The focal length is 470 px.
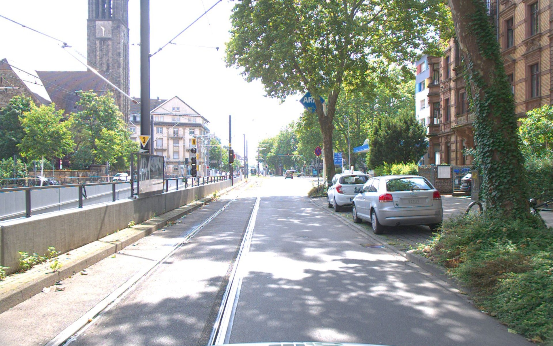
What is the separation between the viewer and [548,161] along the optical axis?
54.3ft

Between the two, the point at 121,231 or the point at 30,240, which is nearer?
the point at 30,240

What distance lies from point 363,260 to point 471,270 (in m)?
2.28

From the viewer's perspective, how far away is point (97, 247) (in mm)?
8686

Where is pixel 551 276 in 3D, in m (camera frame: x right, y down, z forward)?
(2.78, 1.04, 4.77)

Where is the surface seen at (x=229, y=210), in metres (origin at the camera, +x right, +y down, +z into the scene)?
(-2.11, 1.57, 19.06)

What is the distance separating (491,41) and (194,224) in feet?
31.0

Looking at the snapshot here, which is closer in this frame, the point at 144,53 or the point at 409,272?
the point at 409,272

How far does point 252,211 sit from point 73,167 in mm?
56351

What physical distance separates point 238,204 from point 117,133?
55.4 meters

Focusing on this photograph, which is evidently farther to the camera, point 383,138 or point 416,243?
point 383,138

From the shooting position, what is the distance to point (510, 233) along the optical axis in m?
7.08

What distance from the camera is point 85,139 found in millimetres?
68490

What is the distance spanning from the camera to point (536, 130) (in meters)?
19.1

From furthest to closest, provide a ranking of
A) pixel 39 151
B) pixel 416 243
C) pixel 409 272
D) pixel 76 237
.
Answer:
pixel 39 151 > pixel 416 243 > pixel 76 237 > pixel 409 272

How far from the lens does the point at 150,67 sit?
14.2 meters

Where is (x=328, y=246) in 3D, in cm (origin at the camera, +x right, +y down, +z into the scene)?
(99, 154, 977)

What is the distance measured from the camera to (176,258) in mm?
8368

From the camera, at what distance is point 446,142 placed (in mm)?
41089

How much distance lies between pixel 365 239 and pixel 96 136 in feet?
238

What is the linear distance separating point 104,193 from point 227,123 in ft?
58.5

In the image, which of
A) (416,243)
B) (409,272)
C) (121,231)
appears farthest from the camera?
(121,231)

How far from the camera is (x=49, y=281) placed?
6.29 meters
